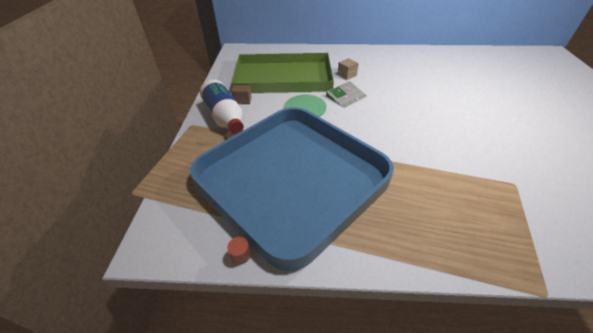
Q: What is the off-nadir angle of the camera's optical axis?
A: 44°
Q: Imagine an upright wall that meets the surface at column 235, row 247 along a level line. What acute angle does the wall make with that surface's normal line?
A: 0°
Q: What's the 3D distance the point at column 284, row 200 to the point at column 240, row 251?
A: 123 mm
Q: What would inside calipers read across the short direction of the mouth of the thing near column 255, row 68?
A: 154 mm
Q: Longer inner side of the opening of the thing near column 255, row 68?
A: 246 mm
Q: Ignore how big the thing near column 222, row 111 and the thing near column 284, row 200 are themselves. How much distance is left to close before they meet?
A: 15 mm
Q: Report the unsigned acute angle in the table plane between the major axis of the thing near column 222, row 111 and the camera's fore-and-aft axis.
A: 28°
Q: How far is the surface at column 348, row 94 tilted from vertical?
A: 78°
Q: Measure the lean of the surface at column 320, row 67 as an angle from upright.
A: 89°
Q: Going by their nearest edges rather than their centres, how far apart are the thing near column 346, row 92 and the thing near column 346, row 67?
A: 26 mm
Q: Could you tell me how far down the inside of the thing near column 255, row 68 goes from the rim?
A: 27 mm
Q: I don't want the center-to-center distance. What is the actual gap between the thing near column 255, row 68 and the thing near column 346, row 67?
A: 19 mm
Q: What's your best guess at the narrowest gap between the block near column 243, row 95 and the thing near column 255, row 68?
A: 20 mm
